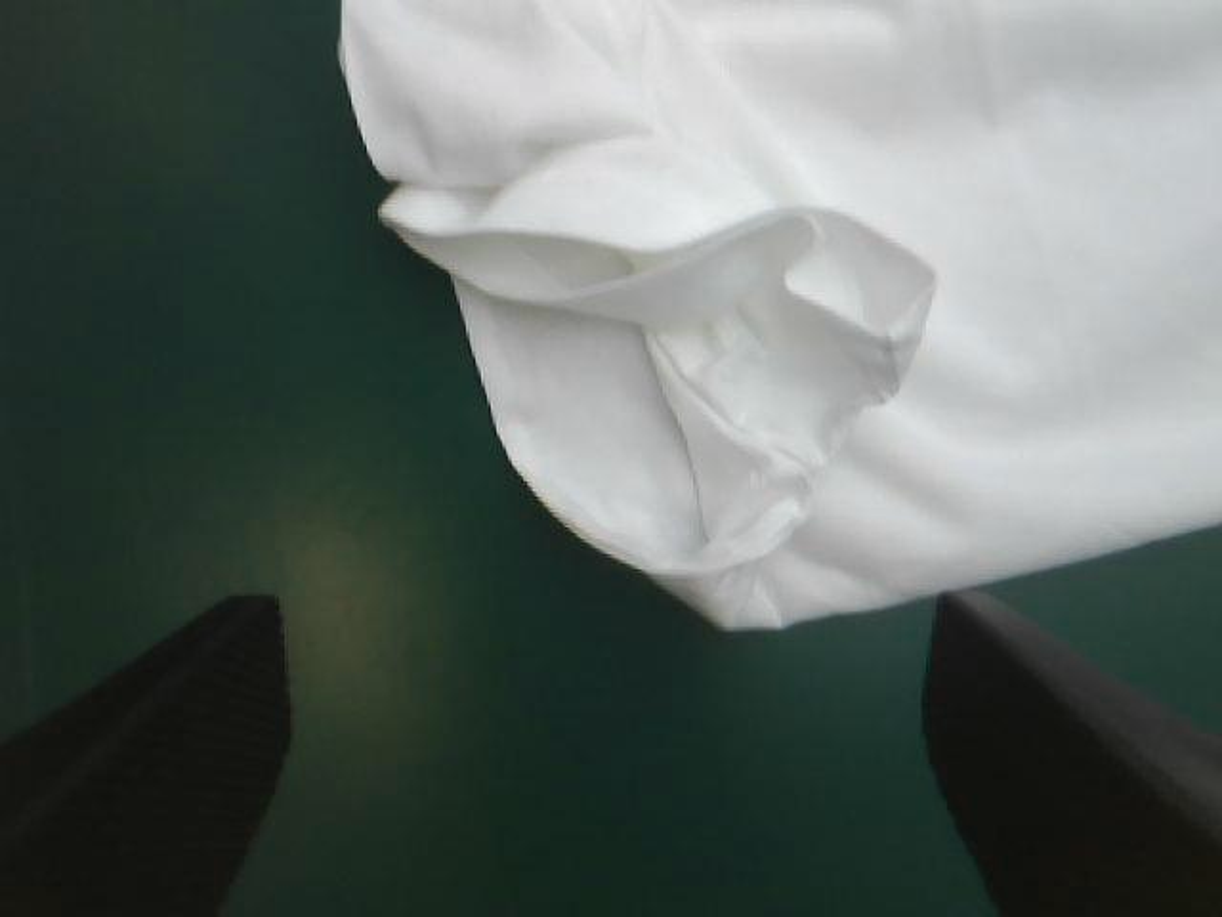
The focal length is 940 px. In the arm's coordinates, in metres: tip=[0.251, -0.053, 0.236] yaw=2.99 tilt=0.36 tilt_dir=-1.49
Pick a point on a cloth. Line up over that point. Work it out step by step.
Cloth: at (694, 209)
Where the gripper would land: (653, 511)
Error right in the picture ≈ 0.014 m
Error up in the picture ≈ 0.081 m
Picture right, in the arm's axes = (cos(yaw), sin(yaw)) = (cos(2.99), sin(2.99)) = (-0.989, 0.151)
Picture up, in the arm's axes = (-sin(yaw), cos(yaw)) = (-0.151, -0.989)
Move = error right · picture right + error up · picture up = 0.014 · (-0.989, 0.151) + 0.081 · (-0.151, -0.989) = (-0.026, -0.078) m
Target = tip + move = (0.251, -0.053) + (-0.026, -0.078) = (0.225, -0.131) m
Distance to move = √((-0.026)² + (-0.078)²) = 0.082 m
Lined up before the move (within 0.02 m)? 0.082 ≥ 0.02, so no
